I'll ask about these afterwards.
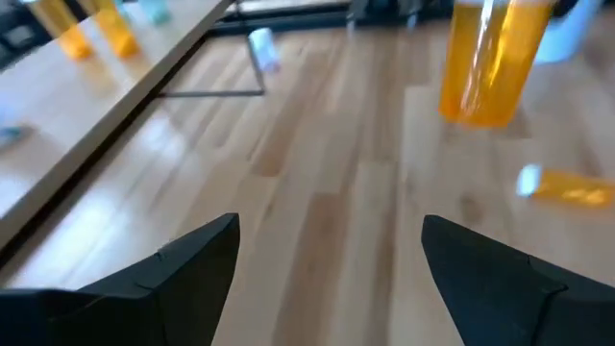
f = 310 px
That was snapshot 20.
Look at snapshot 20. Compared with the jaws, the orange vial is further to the right in the image.
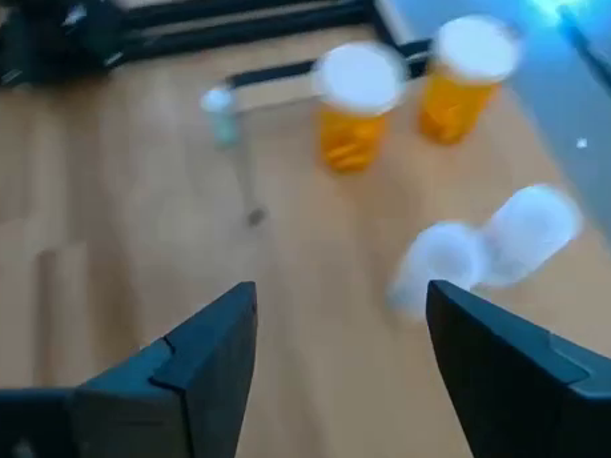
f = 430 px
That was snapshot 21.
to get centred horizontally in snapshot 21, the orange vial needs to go left.
